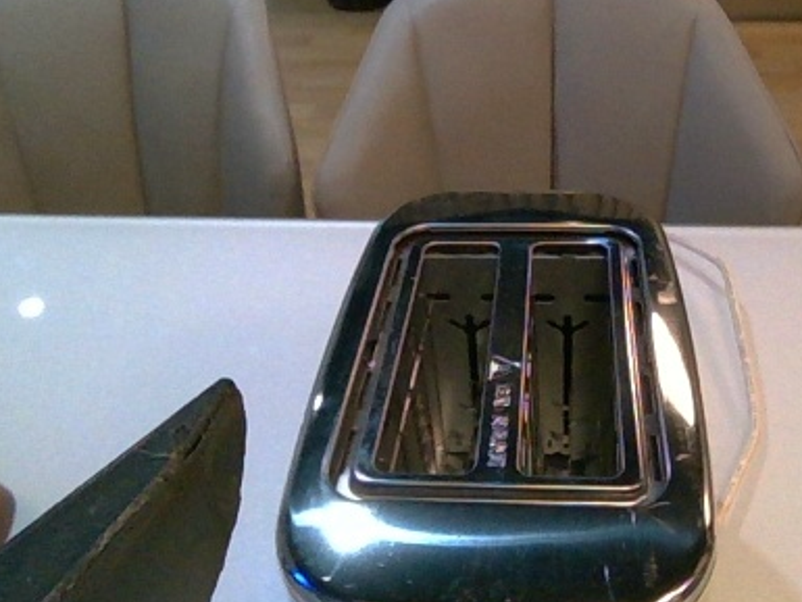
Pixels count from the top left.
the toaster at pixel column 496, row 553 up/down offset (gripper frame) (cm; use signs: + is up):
-15.3
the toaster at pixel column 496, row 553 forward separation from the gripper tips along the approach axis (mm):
101
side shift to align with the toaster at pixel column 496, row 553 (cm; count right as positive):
-1.5
